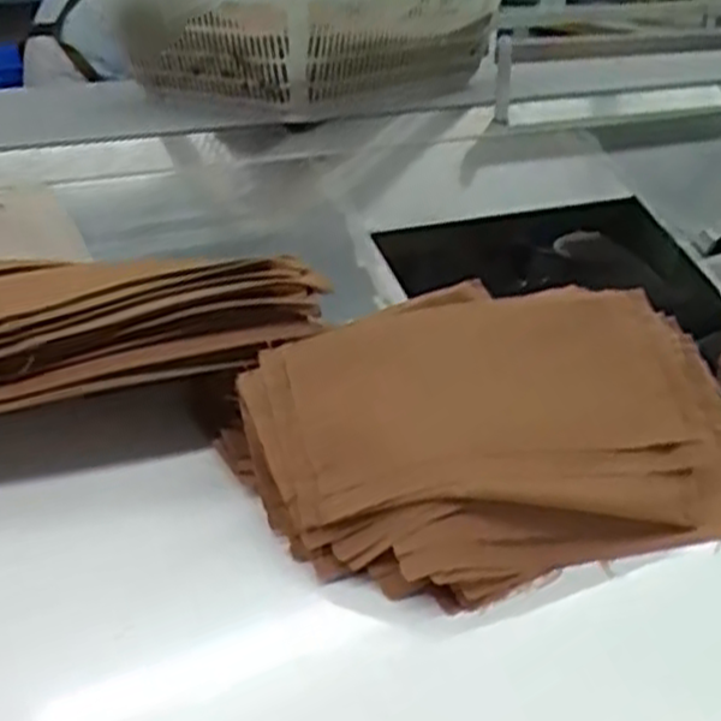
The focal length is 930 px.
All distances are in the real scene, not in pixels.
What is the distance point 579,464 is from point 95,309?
0.275 meters

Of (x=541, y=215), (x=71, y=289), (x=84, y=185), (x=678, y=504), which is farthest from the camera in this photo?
(x=541, y=215)

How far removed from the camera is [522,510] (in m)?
0.444

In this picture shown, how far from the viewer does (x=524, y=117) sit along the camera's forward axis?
44.03 inches

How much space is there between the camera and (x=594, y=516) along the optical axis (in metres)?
0.458

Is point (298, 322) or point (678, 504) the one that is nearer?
point (678, 504)

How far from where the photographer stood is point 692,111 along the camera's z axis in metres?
1.215

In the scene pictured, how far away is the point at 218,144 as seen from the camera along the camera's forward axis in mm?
1061

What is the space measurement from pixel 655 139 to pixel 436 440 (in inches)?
32.74

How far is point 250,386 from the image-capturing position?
496 millimetres

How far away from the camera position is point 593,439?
1.547ft

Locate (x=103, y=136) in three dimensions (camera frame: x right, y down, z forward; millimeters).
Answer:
(-268, -234, 969)

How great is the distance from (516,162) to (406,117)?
0.146 m

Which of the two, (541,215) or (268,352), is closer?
(268,352)

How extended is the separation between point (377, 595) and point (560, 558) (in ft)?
0.298

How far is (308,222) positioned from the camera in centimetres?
109.8

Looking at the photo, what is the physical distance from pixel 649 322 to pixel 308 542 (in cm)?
22.5

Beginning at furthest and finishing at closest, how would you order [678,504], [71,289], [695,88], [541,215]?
[695,88]
[541,215]
[71,289]
[678,504]

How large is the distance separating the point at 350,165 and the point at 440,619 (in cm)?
73.9

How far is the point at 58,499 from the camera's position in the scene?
491 mm

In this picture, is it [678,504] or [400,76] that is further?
[400,76]

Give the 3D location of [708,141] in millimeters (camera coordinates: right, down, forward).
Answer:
(431, -271, 1171)

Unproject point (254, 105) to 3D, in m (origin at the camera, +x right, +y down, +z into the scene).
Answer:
(-0.120, -0.288, 1.051)
